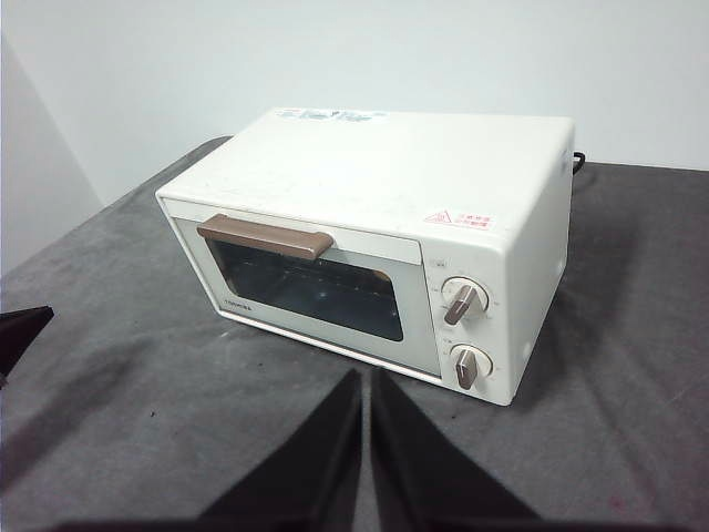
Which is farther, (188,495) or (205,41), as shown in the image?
(205,41)

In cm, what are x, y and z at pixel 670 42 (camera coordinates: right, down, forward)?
(38.8, -28.1, 63.1)

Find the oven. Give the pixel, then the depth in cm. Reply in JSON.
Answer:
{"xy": [377, 244], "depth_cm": 39.5}

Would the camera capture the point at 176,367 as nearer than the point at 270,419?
No

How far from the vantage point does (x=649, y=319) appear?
0.522m

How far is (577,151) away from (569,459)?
516 millimetres

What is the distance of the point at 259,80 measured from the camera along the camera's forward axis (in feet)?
3.169

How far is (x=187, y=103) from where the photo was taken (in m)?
1.099

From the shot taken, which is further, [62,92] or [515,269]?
[62,92]

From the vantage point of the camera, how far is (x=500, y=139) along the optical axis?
459mm

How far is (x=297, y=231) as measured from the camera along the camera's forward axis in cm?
42.8

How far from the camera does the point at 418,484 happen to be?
2.88 inches

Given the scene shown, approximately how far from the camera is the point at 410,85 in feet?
2.719

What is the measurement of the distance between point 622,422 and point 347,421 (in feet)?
1.416

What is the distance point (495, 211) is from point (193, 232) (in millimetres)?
318

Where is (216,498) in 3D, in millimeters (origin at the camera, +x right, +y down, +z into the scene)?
(-133, 212, 455)

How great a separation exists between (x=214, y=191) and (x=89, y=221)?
58.6cm

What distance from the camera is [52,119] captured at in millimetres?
1390
